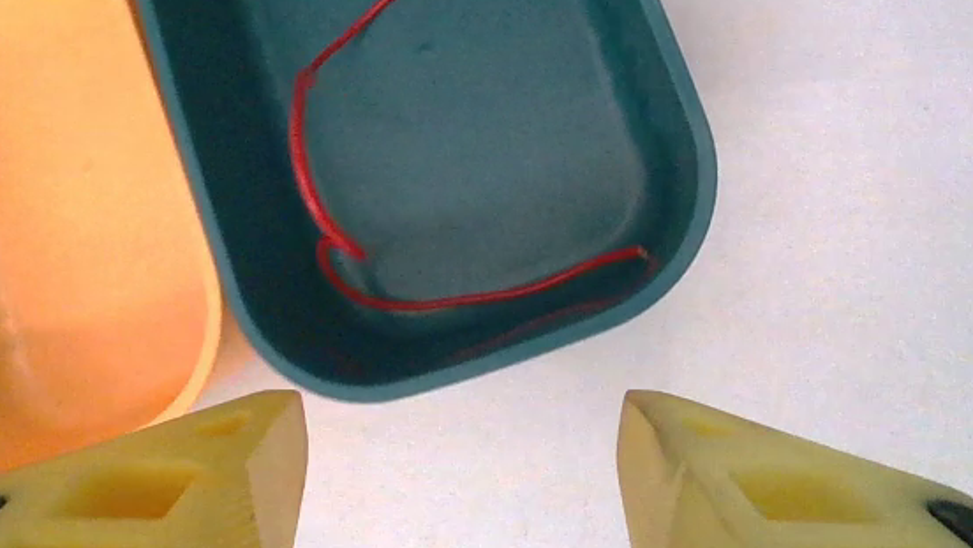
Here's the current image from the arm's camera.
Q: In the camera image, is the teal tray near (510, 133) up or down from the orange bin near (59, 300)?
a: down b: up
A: b
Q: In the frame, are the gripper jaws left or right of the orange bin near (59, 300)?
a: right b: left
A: a
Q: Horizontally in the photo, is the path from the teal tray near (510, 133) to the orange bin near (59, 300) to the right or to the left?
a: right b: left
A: b
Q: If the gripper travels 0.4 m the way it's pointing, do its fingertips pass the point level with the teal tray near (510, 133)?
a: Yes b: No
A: a
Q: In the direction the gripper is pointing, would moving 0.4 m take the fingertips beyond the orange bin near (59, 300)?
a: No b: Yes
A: b
